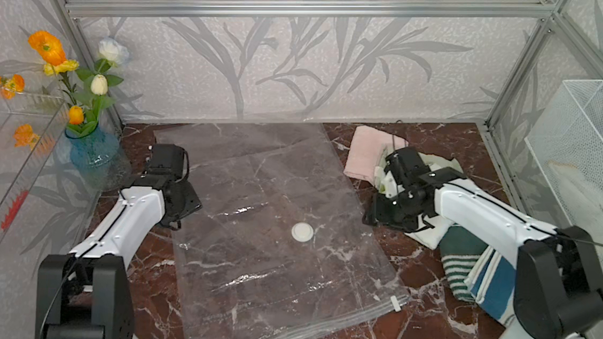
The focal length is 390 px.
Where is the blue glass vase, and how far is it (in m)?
(98, 157), 0.989 m
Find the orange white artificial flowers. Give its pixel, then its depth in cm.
(85, 89), 92.9 cm
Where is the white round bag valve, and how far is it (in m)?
(302, 231), 0.973 m
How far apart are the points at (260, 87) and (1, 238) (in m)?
0.750
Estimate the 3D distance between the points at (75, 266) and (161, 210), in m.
0.172
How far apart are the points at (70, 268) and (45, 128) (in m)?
0.376
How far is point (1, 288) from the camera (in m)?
0.782
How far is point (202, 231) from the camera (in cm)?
99.6
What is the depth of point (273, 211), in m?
1.027
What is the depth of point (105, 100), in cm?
95.5
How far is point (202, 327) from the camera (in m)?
0.847
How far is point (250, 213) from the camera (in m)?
1.017
